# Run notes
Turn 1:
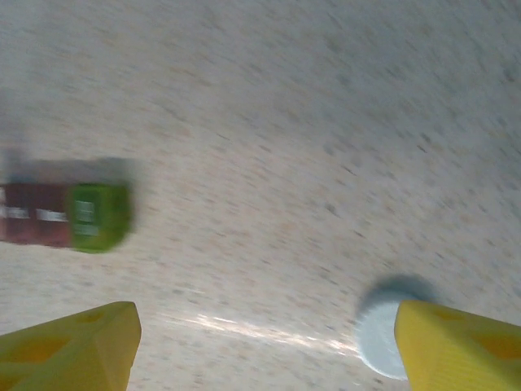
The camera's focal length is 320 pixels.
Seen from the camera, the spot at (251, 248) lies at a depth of 19cm.
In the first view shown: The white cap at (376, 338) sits 16cm from the camera.
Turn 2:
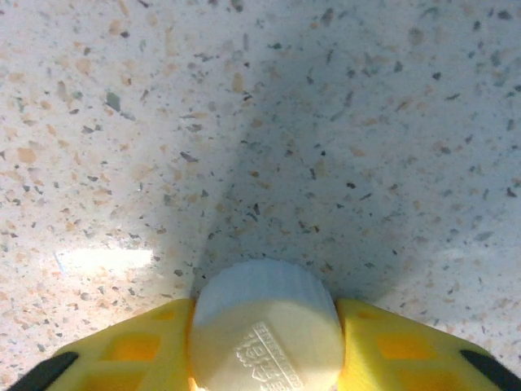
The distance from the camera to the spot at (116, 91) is 7cm.
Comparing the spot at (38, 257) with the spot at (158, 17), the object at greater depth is the spot at (38, 257).
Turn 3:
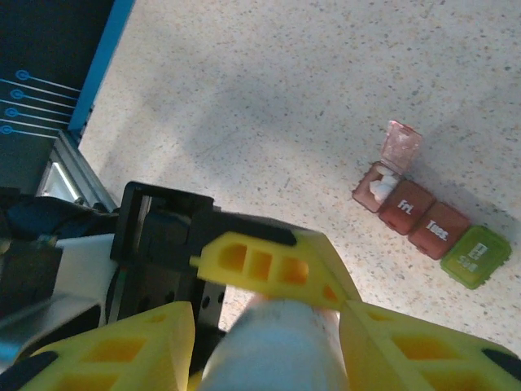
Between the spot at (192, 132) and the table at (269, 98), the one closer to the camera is the table at (269, 98).
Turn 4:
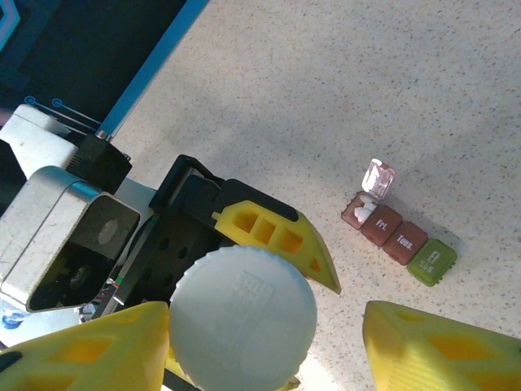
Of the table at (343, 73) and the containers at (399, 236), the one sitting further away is the table.
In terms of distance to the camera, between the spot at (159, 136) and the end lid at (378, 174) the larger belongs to the spot at (159, 136).
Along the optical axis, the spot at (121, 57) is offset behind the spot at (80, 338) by 57cm.
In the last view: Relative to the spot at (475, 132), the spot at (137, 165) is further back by 25cm.
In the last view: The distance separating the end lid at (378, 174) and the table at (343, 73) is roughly 17cm.
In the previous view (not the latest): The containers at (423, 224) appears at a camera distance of 24cm.
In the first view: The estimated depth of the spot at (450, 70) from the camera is 15cm.
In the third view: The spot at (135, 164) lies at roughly 49cm from the camera.
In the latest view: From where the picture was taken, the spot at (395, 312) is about 8cm away.
